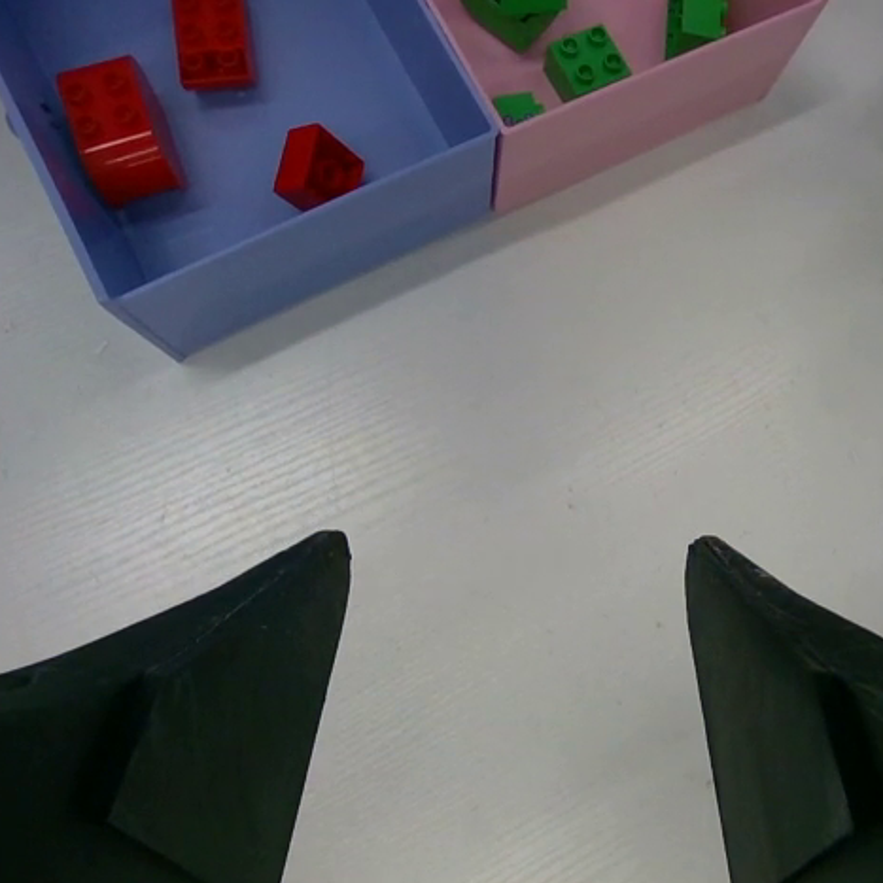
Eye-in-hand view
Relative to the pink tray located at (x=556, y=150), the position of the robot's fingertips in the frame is lower.
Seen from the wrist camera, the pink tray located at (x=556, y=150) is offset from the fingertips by 1.2 cm to the right.
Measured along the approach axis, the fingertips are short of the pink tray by 23.8 cm.
